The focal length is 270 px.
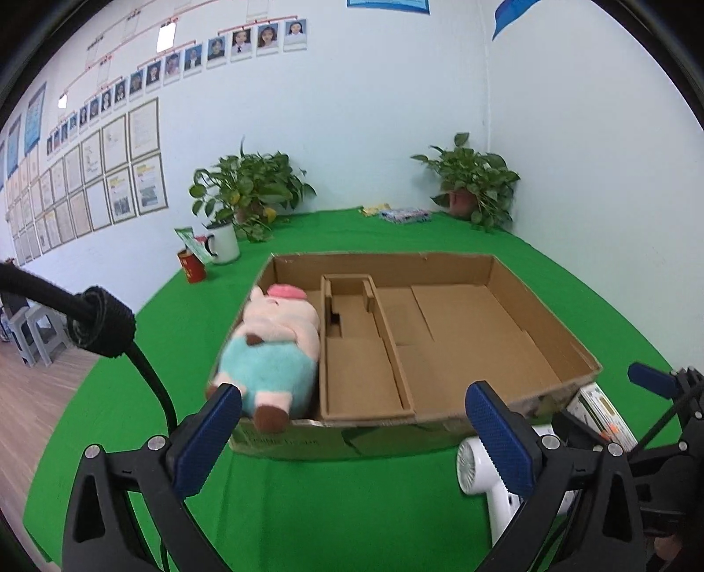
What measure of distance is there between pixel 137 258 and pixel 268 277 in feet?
4.531

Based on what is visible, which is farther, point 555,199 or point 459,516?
point 555,199

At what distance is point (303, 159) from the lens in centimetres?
105.7

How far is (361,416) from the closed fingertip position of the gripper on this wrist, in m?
0.096

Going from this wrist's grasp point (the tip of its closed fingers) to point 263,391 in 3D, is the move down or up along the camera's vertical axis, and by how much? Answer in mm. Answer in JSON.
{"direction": "down", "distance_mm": 36}

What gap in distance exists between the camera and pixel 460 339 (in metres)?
0.388

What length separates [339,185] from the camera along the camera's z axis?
1132 millimetres

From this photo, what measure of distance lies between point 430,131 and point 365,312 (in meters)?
1.052

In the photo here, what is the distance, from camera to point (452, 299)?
48.3cm

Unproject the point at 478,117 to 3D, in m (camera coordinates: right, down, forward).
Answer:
(0.597, -0.894, 0.946)

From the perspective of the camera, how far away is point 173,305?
51.2 cm

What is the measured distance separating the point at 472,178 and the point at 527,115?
37.7 centimetres

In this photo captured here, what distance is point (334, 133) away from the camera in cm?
99.9

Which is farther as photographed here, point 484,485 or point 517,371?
point 517,371

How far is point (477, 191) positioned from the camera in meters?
0.904

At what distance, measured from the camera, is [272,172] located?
91.7 centimetres

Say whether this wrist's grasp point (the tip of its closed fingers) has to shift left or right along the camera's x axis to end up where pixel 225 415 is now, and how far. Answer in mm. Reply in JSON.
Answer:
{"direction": "left", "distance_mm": 48}

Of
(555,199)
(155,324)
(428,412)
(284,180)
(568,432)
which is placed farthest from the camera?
(284,180)

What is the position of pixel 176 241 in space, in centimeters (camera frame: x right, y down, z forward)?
(-93.9, -34.9, 119.9)

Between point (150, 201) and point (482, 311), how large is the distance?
155.2 cm

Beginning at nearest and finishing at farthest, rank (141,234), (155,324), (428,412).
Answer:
(428,412) < (155,324) < (141,234)

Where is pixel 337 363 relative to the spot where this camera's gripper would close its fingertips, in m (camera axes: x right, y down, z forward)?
(-0.015, 0.027, 0.158)

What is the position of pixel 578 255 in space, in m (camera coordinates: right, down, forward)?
(0.694, -0.155, 0.601)

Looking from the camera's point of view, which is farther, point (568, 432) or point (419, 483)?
point (419, 483)

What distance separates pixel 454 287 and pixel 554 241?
0.542 metres

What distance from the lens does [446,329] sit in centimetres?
40.9

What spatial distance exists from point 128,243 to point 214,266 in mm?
1080
